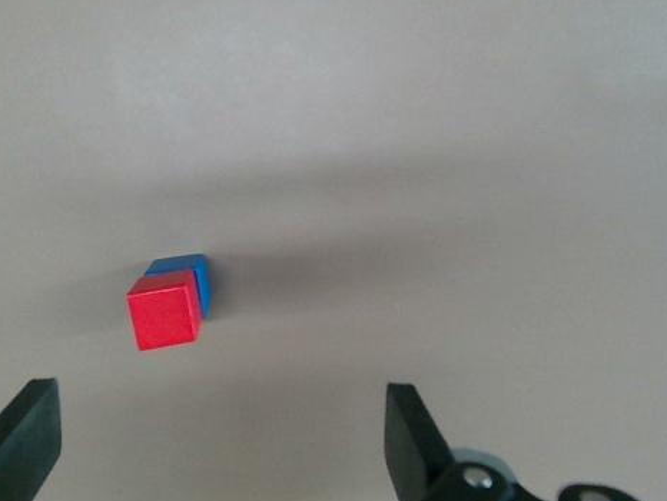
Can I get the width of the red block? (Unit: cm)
5.4
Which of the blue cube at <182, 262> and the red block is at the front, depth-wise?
red block
